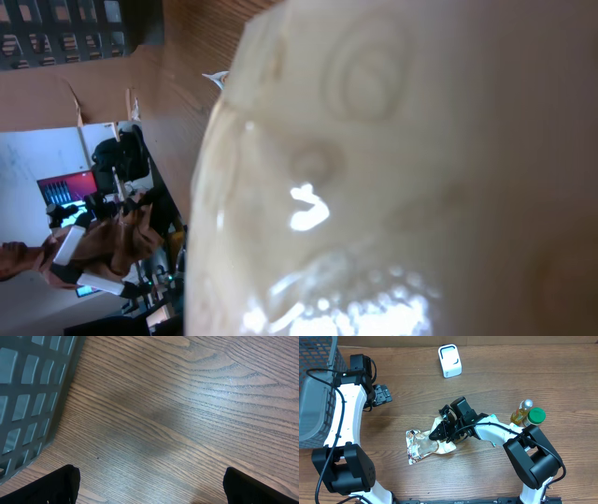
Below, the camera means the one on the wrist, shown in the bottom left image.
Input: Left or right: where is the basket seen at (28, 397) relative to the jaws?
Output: left
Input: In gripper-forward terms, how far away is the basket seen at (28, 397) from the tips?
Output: approximately 66 millimeters
